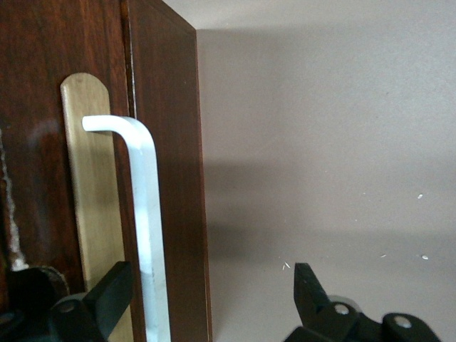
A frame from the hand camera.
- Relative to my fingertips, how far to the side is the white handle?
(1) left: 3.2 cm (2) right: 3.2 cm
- 1
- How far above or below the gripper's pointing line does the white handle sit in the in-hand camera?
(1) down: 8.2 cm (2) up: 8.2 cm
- 2
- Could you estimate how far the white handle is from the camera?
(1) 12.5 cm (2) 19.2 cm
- 1
